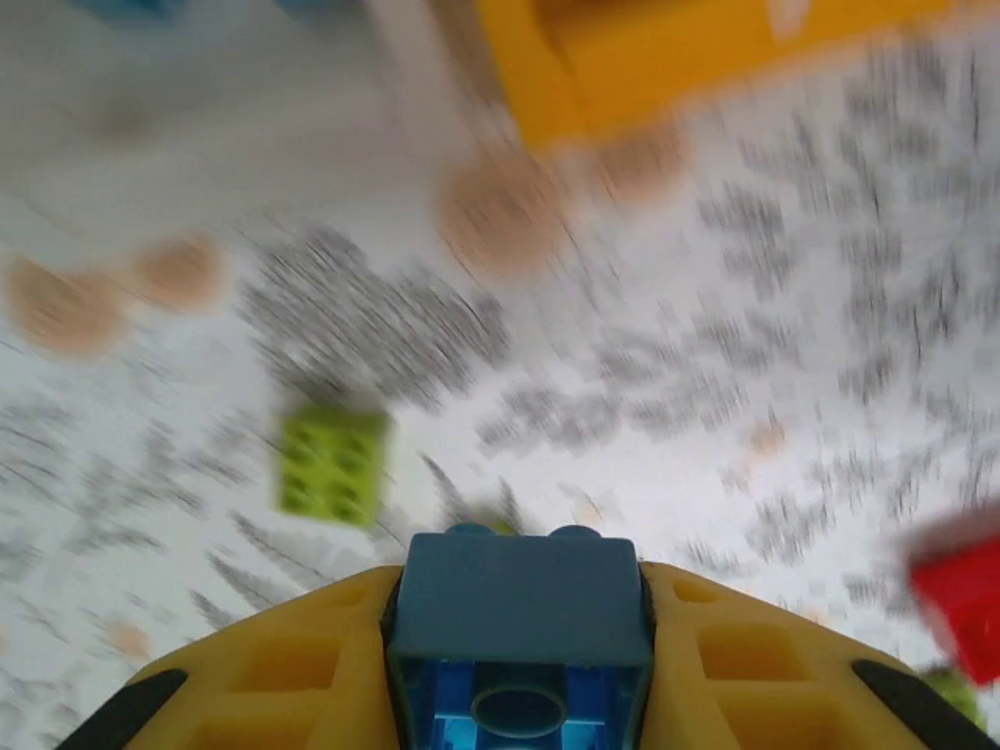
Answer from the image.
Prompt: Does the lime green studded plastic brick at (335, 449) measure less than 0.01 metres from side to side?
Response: no

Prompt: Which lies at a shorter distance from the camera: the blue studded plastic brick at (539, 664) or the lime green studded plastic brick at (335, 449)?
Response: The blue studded plastic brick is closer.

